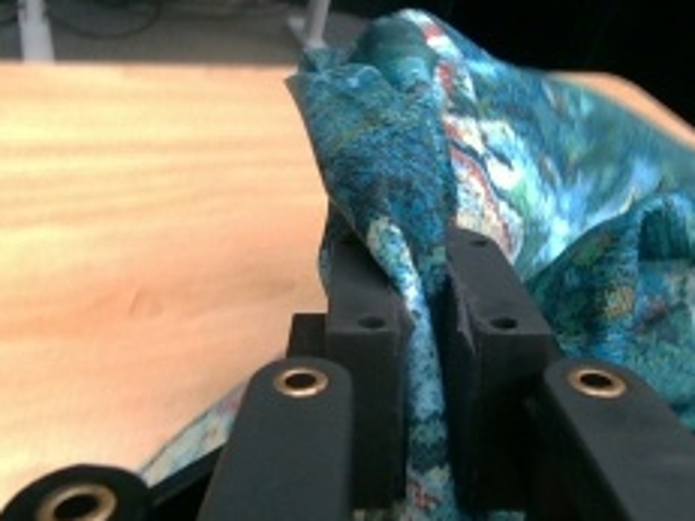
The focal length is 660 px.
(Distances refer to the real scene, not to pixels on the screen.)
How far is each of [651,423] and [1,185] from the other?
26.5cm

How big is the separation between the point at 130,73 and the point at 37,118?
0.219 feet

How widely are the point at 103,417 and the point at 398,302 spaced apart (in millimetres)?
144

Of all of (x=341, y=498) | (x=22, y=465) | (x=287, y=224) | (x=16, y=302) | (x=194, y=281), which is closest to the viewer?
(x=341, y=498)

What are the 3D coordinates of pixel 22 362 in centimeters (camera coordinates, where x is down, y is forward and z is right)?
(3.2, 20.7, -10.3)

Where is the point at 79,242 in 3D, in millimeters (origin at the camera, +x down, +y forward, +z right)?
(-7, 251, -103)

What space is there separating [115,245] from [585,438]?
0.731ft

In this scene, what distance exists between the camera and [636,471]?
5.9 centimetres

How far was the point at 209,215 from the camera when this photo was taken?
0.281 m

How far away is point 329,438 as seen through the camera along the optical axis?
6.3 centimetres

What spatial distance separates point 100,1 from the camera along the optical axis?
1.772 metres

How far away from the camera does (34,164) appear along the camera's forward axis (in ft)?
0.909

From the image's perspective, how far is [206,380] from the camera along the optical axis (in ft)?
0.716

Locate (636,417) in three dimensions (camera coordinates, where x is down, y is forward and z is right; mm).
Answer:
(16, 67, 29)

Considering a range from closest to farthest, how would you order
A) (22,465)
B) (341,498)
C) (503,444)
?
1. (341,498)
2. (503,444)
3. (22,465)

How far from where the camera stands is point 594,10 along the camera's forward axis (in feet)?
4.155

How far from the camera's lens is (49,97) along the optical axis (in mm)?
315

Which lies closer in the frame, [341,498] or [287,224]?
[341,498]

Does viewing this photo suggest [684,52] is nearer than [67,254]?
No

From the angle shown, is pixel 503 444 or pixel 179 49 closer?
pixel 503 444

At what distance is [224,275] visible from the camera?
0.256 metres

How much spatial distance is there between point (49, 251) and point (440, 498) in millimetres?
204
